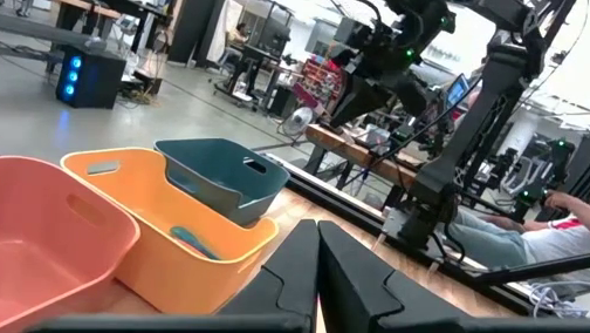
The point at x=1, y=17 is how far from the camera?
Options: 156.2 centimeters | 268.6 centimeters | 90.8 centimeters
268.6 centimeters

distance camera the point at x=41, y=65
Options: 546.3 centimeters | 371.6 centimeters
371.6 centimeters

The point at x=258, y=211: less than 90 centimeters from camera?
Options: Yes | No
Yes

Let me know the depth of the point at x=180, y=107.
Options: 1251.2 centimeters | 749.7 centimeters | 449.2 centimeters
449.2 centimeters

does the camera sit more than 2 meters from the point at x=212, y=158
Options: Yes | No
No

